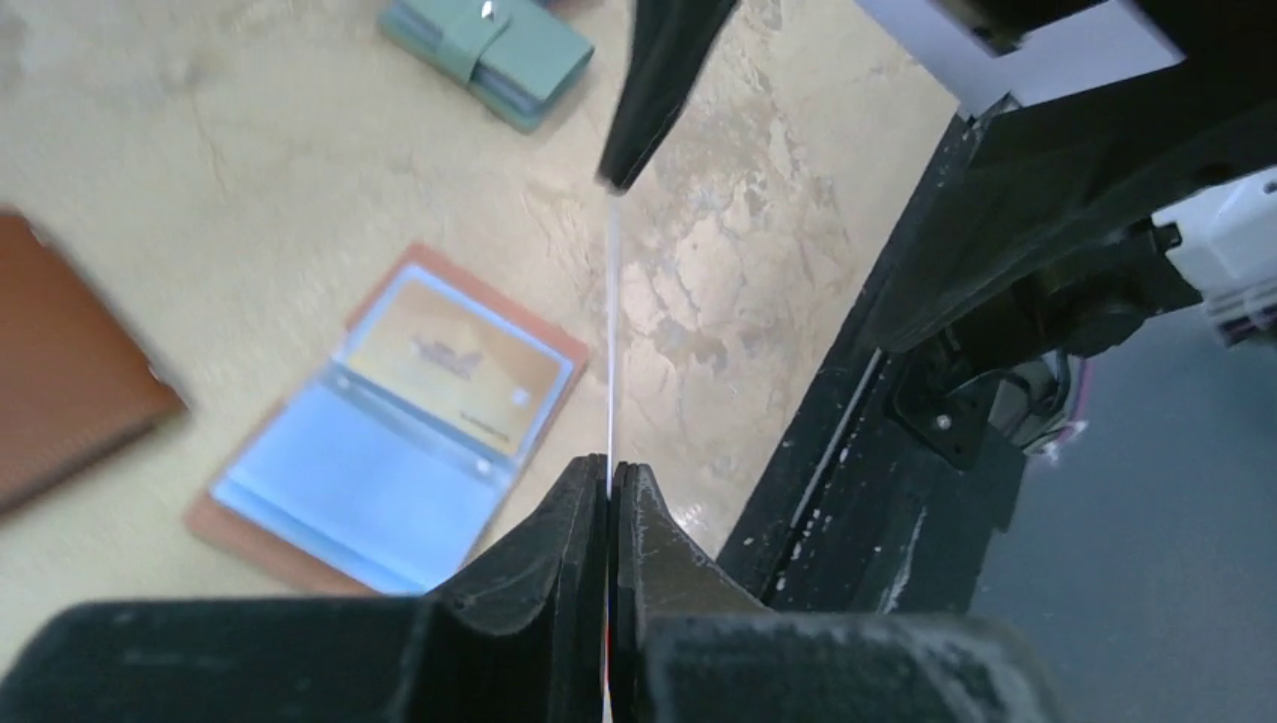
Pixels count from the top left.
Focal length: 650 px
Q: In screen terms, is the gold credit card up or down from the card holder at pixel (512, 53)?
(A) down
(B) up
A: (A)
Q: Is the gold credit card less broad than 4 inches?
(A) No
(B) Yes
A: (B)
